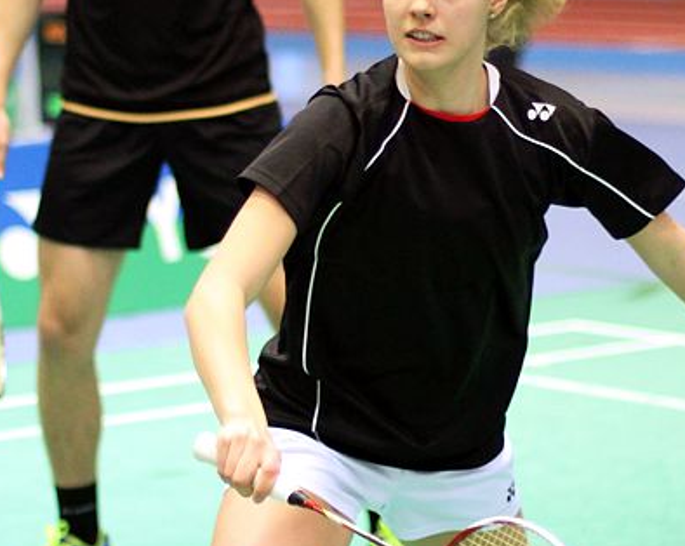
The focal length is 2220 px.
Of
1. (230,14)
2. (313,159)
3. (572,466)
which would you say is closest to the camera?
(313,159)

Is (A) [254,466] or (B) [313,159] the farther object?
(B) [313,159]

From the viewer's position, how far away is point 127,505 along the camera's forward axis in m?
5.44

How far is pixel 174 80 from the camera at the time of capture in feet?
14.8

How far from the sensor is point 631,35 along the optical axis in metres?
17.6

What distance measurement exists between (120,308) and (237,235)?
5009 millimetres

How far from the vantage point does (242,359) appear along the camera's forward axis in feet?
8.64

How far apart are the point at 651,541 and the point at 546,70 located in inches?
428

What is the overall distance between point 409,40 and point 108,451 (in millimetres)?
3186

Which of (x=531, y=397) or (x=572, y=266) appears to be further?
(x=572, y=266)

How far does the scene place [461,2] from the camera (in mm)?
2961

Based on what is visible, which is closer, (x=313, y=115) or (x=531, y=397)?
(x=313, y=115)

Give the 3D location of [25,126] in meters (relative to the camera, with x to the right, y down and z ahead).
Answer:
(-1.69, -0.78, 11.71)

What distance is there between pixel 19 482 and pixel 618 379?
2.01 meters

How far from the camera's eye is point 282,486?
9.14 feet

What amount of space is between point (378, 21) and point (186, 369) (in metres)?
12.4

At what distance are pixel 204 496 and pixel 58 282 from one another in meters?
1.14

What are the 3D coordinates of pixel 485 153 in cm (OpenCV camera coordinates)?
(20, -16, 307)

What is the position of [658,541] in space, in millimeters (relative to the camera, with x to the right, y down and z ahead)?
(721, 614, 5158)

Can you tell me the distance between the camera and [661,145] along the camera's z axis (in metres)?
12.0

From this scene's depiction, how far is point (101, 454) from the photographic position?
5.89 metres

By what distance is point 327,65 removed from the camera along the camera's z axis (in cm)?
463

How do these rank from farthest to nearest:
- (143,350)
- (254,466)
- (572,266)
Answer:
(572,266) > (143,350) > (254,466)
